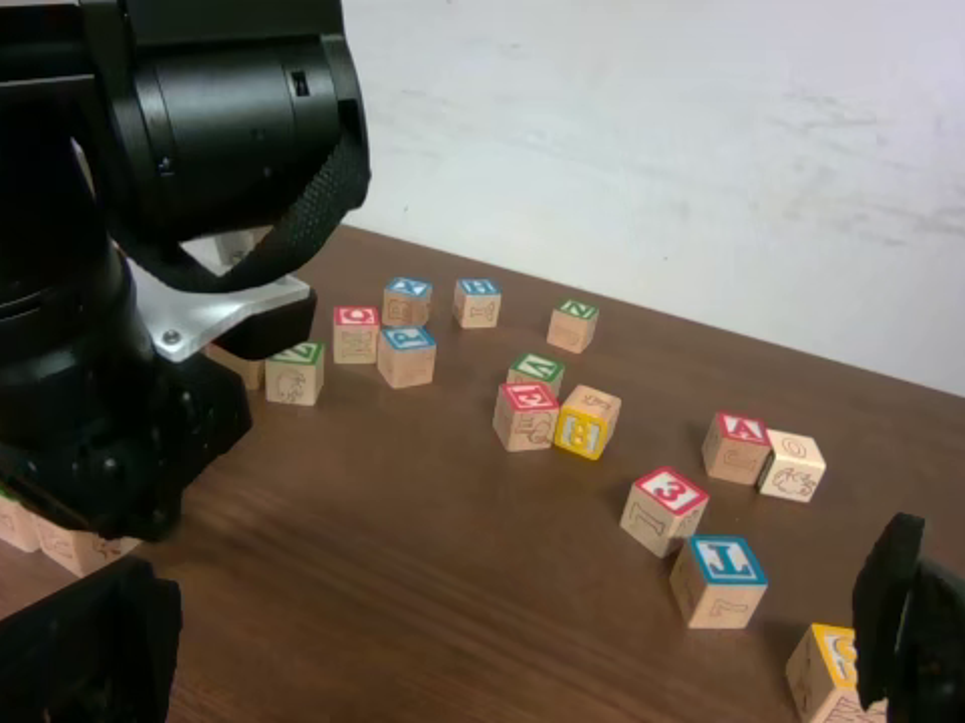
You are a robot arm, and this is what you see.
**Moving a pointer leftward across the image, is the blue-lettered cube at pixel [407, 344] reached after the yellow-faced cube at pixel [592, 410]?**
yes

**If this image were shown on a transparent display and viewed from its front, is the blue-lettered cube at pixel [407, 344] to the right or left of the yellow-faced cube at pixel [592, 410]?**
left

